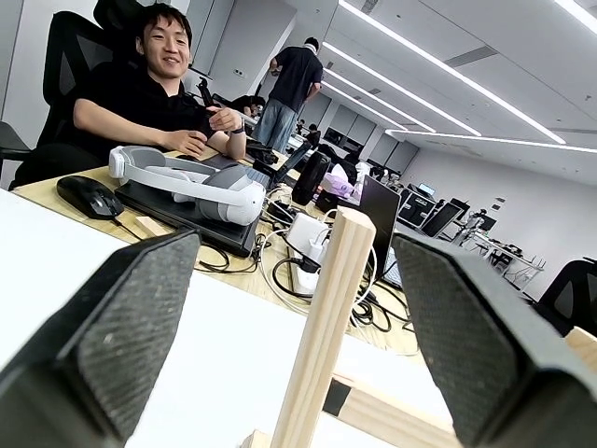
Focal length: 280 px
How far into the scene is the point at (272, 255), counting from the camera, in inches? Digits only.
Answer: 24.1
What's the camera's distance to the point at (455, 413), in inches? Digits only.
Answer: 2.6
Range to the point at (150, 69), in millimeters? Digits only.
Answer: 982
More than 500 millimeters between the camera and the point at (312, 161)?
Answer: yes
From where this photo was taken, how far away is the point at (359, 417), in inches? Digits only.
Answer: 6.8
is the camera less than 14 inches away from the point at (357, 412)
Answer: yes
